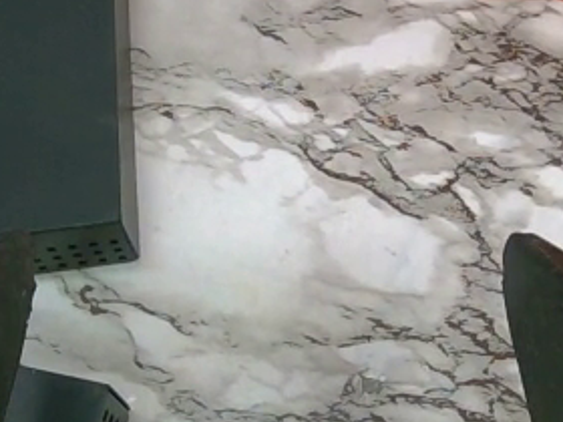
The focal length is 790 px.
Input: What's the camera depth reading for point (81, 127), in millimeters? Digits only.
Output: 193
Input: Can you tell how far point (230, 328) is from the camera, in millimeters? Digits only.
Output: 197
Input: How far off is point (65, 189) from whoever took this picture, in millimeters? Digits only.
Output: 186
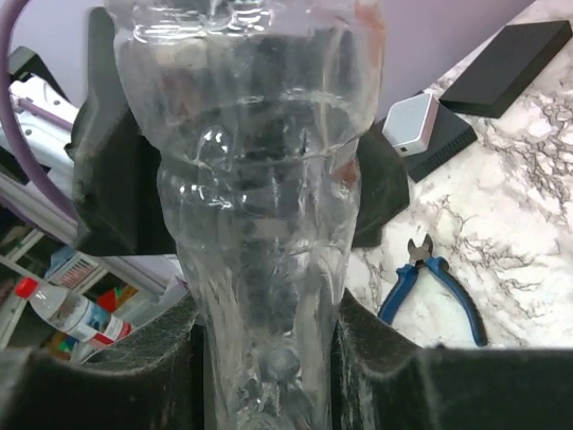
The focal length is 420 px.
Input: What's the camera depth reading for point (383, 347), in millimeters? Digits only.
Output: 77
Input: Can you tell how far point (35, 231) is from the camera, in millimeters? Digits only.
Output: 2226
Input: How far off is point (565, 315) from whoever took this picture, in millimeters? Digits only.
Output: 338
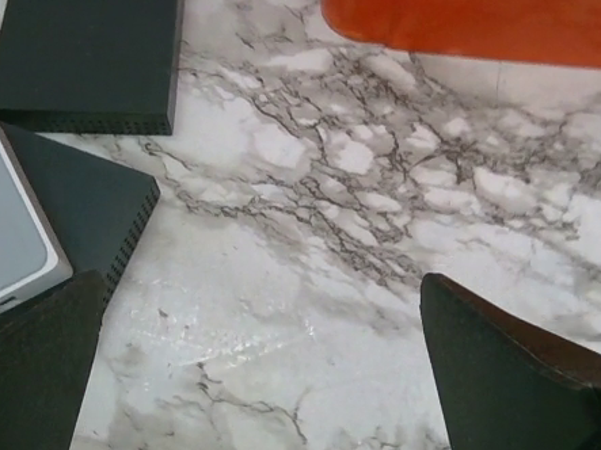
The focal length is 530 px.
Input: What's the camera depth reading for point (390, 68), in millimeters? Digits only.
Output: 338
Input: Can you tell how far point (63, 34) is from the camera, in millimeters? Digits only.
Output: 296
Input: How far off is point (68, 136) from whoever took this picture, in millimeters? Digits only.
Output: 302
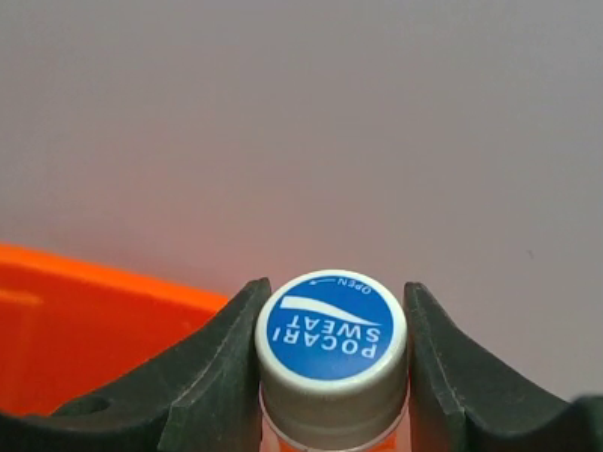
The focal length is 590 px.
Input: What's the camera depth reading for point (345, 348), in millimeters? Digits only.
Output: 112
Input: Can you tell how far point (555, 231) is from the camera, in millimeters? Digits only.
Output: 402
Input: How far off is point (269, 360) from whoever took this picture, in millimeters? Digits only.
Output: 111
